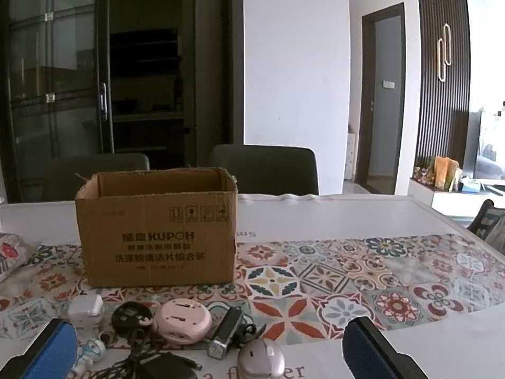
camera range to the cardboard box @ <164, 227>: 0.454 m
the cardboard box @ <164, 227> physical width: 0.226 m
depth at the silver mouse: 0.323 m
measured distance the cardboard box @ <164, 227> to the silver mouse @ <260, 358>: 0.224 m
